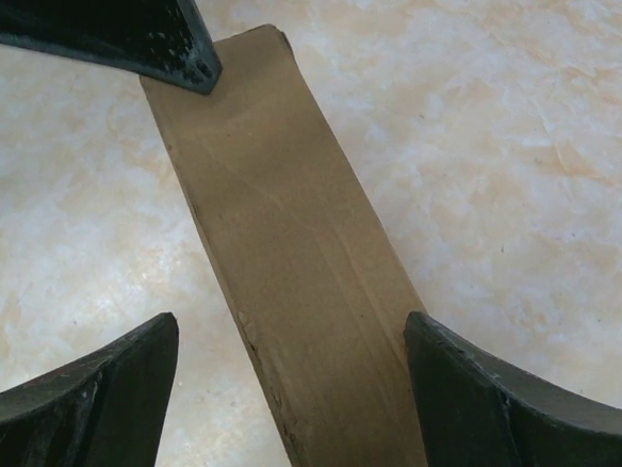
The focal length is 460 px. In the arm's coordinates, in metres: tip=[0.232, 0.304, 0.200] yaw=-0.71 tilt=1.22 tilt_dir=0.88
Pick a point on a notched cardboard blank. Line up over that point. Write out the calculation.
Notched cardboard blank: pixel (317, 288)
Spot straight below the gripper: (291, 322)
Offset right in the image: about 0.008 m
Offset up in the image: about 0.011 m
Image right, in the arm's axes = (cos(yaw), sin(yaw)) = (cos(-0.71), sin(-0.71)) = (0.758, -0.652)
Image up, in the arm's axes = (-sin(yaw), cos(yaw)) = (0.652, 0.758)
Move = offset right * image right + offset up * image up = 0.008 * (0.758, -0.652) + 0.011 * (0.652, 0.758) = (0.013, 0.003) m
Goal = tip + move = (0.232, 0.304) + (0.013, 0.003) = (0.245, 0.307) m
Distance to move = sqrt(0.013^2 + 0.003^2) = 0.013 m
Lined up to begin with (within 0.02 m)? 0.013 < 0.02, so yes
